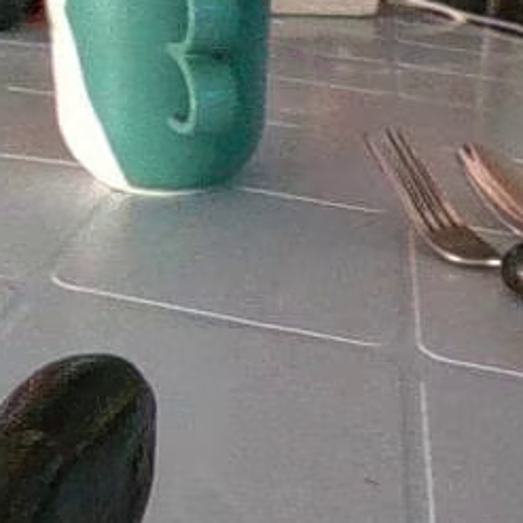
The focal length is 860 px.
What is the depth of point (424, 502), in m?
0.18
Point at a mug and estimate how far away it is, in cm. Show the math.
Pixel: (157, 45)
Opposite edges: (49, 39), (267, 39)
Size in pixels = 267 − 49 = 218 px
Physical size ≈ 7.2 cm
Depth = focal length × physical size ÷ size in pixels = 860 × 7.2 ÷ 218 = 28.4 cm
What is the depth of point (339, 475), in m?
0.18
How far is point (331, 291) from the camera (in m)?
0.26
